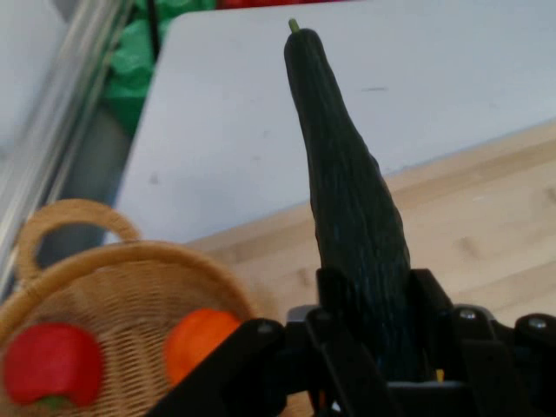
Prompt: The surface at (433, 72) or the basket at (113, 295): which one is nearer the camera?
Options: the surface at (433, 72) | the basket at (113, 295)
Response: the basket at (113, 295)

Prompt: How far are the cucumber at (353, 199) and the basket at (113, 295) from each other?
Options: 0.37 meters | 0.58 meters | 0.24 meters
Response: 0.37 meters

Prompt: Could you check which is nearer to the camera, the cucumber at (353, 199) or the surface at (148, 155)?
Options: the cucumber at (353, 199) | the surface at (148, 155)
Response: the cucumber at (353, 199)

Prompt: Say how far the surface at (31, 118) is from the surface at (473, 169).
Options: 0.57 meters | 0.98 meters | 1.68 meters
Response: 0.57 meters

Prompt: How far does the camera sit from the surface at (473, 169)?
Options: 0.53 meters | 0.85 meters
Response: 0.53 meters

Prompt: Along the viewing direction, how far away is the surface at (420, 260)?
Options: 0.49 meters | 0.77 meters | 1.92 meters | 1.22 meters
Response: 0.49 meters

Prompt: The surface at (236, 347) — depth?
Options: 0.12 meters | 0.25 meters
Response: 0.12 meters

